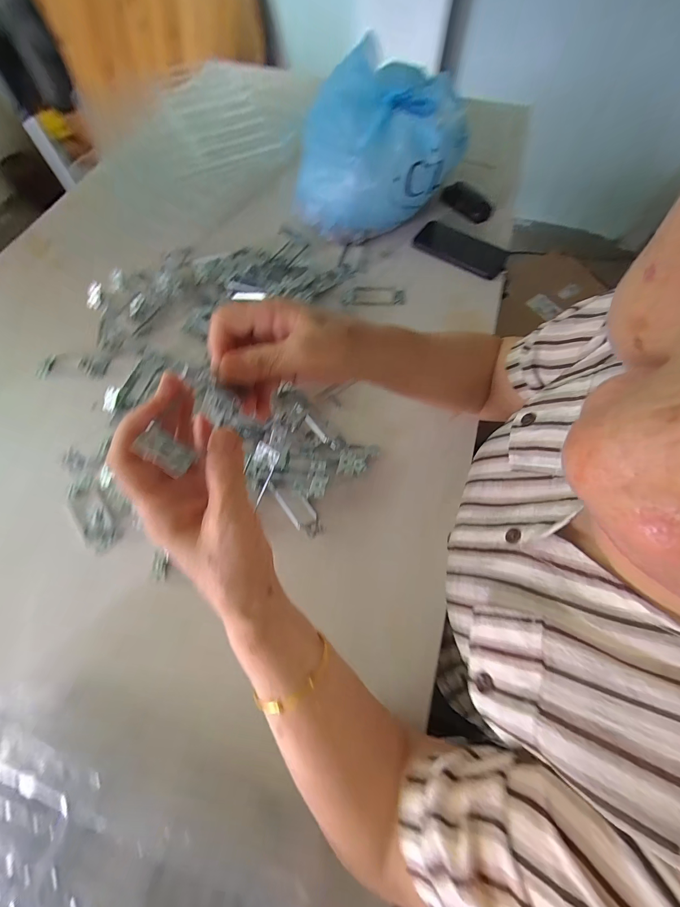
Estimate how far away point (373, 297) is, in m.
0.568
